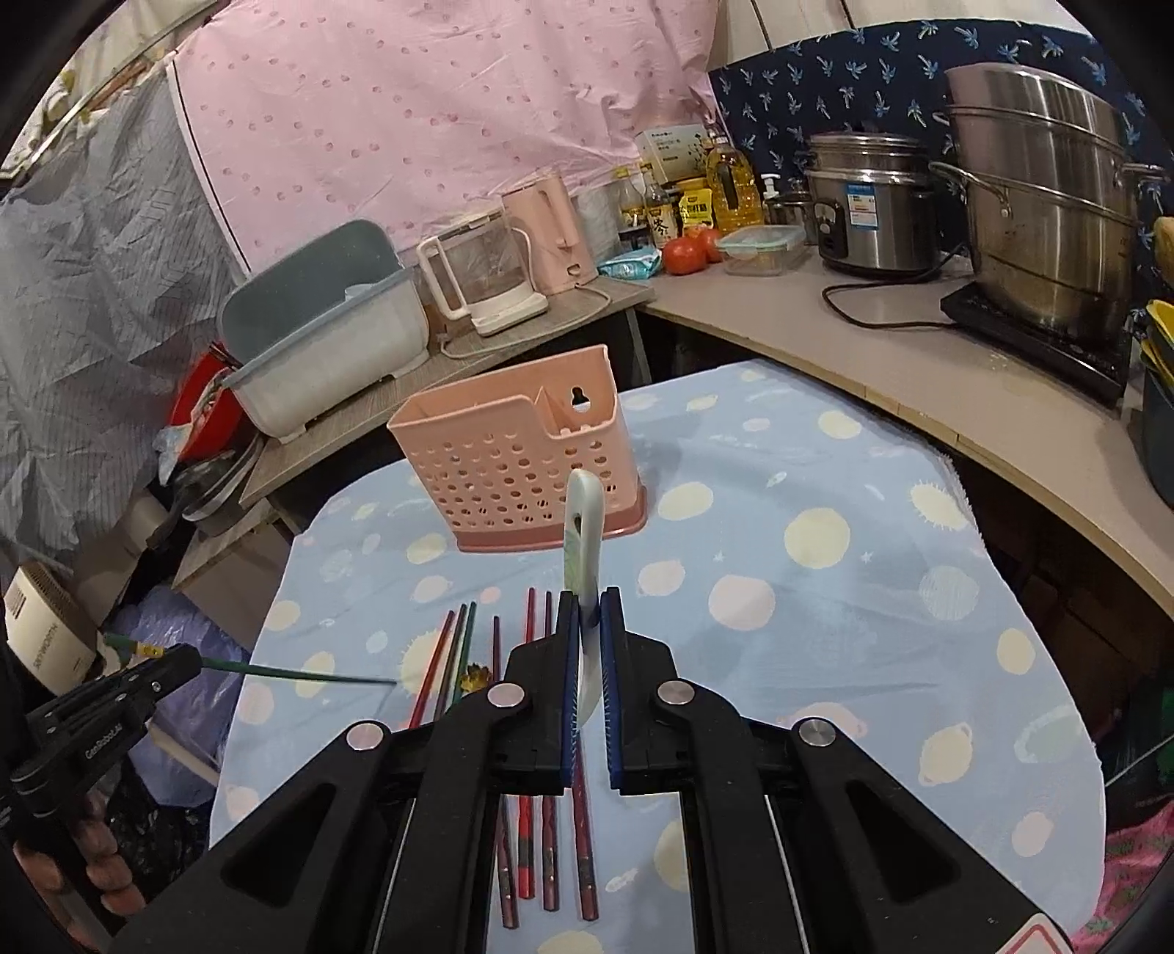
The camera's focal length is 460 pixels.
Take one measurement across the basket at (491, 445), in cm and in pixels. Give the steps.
Physical size ≈ 15.9 cm
Opposite edges: (493, 372), (540, 548)
Size in the image = √((540 - 493)² + (548 - 372)²) = 182 px
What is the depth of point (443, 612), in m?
0.374
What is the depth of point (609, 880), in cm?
17.8
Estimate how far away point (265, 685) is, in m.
0.345
